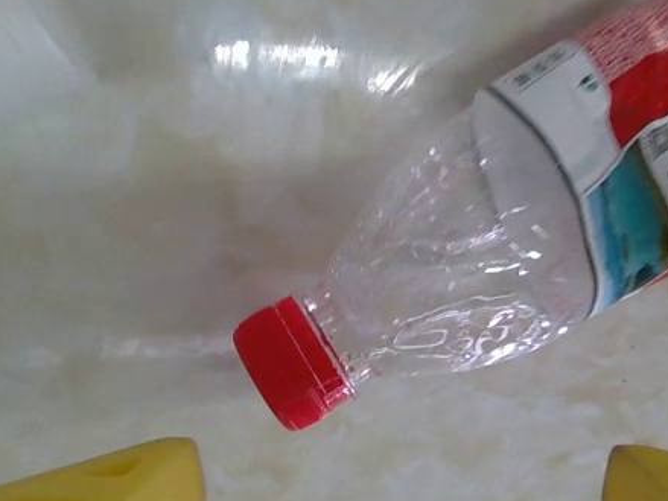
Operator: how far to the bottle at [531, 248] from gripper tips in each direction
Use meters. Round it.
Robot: My fingers reach the bottle at [531, 248] once I move 0.03 m to the right, 0.00 m up and 0.08 m forward.
